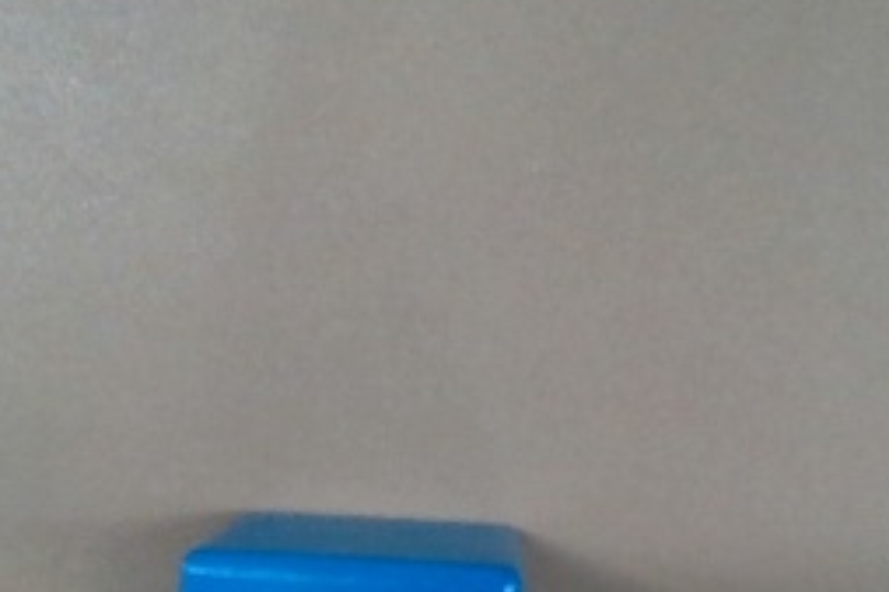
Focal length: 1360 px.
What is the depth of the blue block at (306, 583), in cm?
19.8
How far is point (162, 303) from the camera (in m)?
0.240
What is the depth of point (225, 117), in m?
0.237
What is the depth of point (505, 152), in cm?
23.4
